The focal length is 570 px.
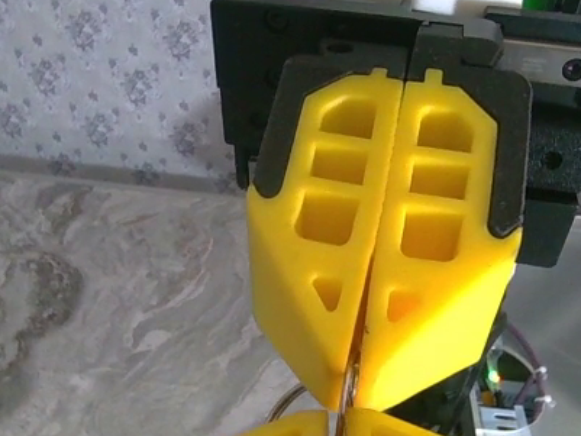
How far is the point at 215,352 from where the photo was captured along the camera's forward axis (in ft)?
1.67

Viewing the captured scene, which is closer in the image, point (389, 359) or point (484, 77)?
point (389, 359)

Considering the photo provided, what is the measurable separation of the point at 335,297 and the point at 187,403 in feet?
1.33

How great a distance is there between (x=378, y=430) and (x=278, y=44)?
0.318 ft

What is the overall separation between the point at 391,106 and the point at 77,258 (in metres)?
0.55

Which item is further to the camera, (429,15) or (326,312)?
(429,15)

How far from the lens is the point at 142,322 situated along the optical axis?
535 mm

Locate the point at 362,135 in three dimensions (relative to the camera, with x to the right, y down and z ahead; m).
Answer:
(0.015, -0.017, 0.118)

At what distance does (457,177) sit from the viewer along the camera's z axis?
106 mm

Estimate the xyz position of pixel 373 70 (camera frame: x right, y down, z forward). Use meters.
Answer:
(0.018, -0.031, 0.121)

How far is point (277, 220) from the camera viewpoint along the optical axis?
0.10 meters

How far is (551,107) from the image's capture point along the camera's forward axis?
0.14 metres

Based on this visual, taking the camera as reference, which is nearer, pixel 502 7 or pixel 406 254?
pixel 406 254

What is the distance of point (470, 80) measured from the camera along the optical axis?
4.56 inches

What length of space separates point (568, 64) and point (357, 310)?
0.290 ft

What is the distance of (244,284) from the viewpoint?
1.913 feet

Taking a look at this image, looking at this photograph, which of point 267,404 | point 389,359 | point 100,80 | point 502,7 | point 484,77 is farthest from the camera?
point 100,80

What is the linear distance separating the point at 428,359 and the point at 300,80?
0.203ft

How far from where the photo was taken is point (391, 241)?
0.323 ft

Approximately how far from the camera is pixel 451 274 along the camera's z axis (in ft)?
0.31

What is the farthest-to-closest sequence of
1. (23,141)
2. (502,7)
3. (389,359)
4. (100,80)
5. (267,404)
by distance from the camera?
1. (23,141)
2. (100,80)
3. (267,404)
4. (502,7)
5. (389,359)

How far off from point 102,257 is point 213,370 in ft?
0.64

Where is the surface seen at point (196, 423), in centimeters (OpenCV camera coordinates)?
(-7.4, 16.3, 45.2)
